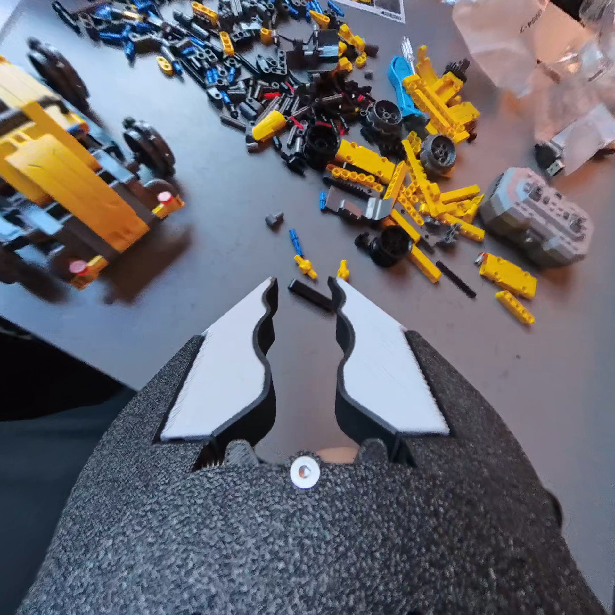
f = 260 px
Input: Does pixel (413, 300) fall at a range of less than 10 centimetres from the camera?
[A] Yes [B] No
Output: [B]
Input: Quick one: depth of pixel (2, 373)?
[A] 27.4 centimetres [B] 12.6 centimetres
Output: [A]
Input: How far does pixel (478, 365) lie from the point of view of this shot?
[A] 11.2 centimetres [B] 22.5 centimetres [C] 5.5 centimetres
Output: [B]
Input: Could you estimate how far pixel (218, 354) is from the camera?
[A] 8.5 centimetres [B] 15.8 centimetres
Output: [A]
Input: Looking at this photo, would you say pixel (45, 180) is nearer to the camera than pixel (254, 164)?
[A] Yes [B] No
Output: [A]
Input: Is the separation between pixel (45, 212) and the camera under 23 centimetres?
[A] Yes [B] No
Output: [A]
